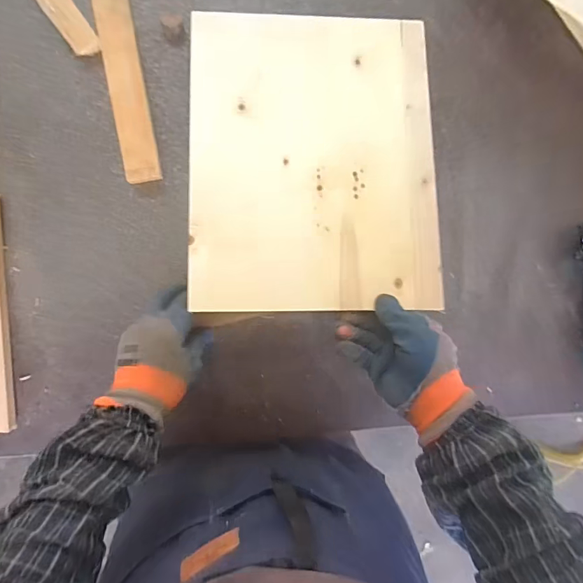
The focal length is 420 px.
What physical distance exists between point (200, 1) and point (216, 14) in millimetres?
38

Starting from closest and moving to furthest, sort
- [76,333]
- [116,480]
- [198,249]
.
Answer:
[116,480] < [198,249] < [76,333]

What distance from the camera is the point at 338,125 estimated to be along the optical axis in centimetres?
50.0

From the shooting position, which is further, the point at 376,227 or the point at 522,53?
the point at 522,53

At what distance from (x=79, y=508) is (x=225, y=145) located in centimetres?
38.8

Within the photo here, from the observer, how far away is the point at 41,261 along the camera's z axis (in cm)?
50.3

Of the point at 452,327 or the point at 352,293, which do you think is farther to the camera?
the point at 452,327

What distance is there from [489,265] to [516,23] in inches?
12.24

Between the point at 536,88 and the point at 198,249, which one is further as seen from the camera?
the point at 536,88

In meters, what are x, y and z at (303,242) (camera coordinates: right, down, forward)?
(0.014, -0.056, 0.478)

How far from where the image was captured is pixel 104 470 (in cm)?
37.8

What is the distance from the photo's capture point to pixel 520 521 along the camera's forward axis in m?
0.354

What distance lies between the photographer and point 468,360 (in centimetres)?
57.1

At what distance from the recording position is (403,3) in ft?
1.744

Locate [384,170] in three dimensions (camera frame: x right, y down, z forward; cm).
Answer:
(11.0, -14.5, 49.9)

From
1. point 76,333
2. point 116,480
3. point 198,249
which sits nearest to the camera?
point 116,480

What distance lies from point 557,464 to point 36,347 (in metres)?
1.591

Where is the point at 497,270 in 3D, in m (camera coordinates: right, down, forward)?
(0.270, -0.029, 0.560)

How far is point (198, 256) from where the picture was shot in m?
0.465

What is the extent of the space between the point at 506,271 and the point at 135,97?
0.513 meters

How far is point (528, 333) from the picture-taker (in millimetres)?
572

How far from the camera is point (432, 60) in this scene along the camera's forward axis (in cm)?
53.8

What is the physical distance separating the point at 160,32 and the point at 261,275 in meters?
0.326
